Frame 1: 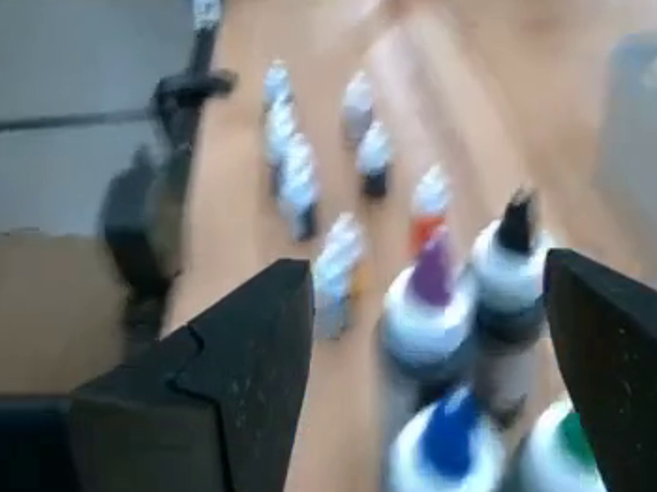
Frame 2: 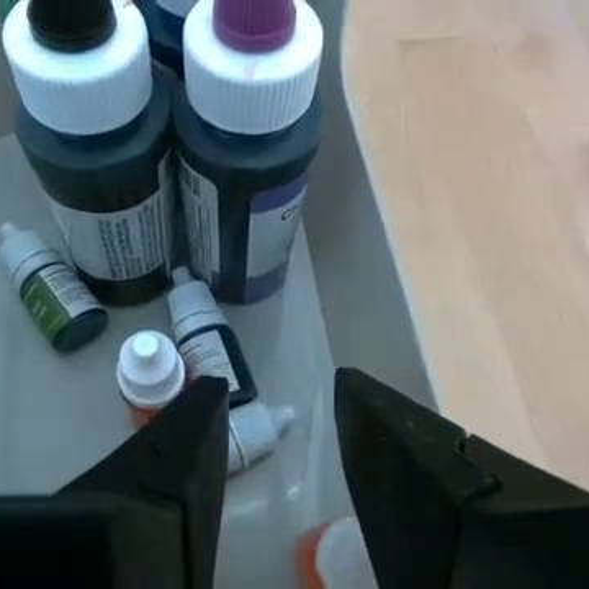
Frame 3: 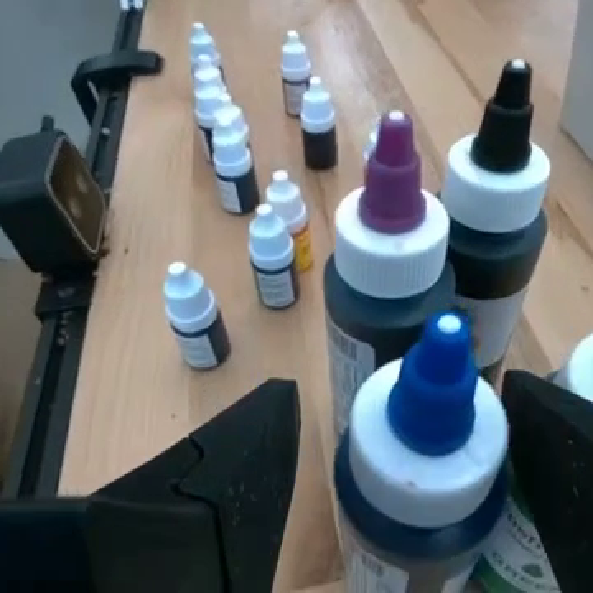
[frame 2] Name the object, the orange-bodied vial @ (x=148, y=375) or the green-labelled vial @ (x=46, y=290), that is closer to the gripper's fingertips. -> The orange-bodied vial.
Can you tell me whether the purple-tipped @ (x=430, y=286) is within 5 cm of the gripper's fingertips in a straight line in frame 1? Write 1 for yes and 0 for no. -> 0
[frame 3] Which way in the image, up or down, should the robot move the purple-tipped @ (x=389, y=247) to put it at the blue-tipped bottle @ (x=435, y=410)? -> Down.
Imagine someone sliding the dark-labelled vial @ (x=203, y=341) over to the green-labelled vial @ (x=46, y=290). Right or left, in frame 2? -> Left.
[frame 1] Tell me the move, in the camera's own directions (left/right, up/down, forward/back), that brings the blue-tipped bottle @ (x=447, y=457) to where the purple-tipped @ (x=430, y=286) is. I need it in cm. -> Left by 0.1 cm, up by 3.5 cm and forward by 3.8 cm.
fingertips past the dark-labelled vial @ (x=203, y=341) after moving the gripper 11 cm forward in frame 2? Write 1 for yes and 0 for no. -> 1
